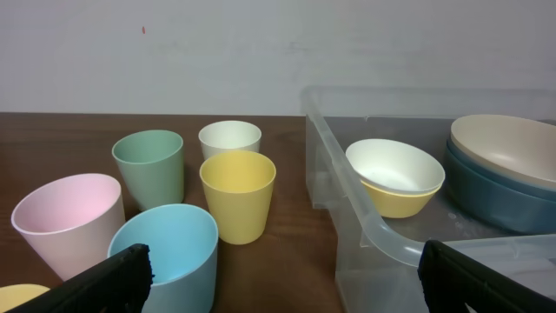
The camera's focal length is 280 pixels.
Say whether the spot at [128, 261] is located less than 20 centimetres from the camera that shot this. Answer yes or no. Yes
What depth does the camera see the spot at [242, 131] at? Approximately 38 centimetres
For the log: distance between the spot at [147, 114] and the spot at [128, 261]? Approximately 57 centimetres
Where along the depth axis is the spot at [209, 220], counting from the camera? Approximately 22 centimetres
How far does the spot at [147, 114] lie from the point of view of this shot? Approximately 59 centimetres
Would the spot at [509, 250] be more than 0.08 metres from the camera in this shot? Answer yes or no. Yes
